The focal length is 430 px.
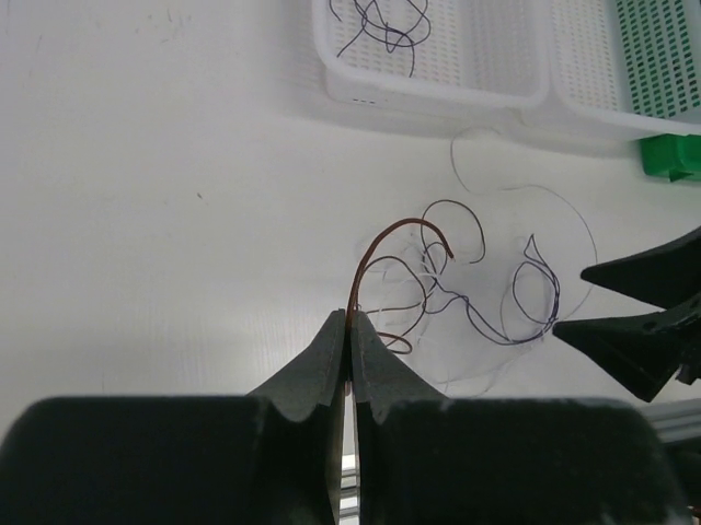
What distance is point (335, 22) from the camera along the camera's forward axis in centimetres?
51.0

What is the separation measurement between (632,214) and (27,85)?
76.3 cm

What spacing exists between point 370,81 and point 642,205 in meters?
0.485

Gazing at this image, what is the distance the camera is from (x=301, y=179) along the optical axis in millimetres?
476

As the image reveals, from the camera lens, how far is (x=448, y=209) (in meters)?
0.520

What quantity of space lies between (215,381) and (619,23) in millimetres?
787

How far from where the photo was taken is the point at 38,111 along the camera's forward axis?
16.53 inches

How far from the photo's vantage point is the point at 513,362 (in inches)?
20.04

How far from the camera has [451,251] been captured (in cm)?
51.1

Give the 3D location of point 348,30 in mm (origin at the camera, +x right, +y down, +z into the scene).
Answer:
(17, -296, 514)

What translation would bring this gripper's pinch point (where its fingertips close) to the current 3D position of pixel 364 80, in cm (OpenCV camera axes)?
(2.8, -19.4, 23.9)

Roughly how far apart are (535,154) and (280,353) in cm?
43.1

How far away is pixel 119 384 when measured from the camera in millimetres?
394

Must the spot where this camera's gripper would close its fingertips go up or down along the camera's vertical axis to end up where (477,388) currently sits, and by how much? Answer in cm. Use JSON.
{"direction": "down", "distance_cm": 11.7}

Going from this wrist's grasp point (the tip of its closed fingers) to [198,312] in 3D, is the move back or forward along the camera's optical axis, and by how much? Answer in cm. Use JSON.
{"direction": "forward", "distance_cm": 27.4}

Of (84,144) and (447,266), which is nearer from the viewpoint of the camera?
(84,144)

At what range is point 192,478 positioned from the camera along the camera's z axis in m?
0.030

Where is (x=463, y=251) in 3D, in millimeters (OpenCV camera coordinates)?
(155, -27, 516)

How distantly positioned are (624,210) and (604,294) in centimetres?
13.8

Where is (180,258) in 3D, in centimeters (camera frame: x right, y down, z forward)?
(-15.5, -1.4, 42.7)

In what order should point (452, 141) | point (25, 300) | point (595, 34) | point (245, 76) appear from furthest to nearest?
1. point (595, 34)
2. point (452, 141)
3. point (245, 76)
4. point (25, 300)

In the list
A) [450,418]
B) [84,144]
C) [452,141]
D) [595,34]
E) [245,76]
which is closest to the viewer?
[450,418]

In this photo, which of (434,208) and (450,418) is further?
(434,208)

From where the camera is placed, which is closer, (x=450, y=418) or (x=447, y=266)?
(x=450, y=418)

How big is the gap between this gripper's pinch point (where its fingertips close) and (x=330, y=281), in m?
0.315

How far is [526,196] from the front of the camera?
55.6cm

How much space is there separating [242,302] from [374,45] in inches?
13.87
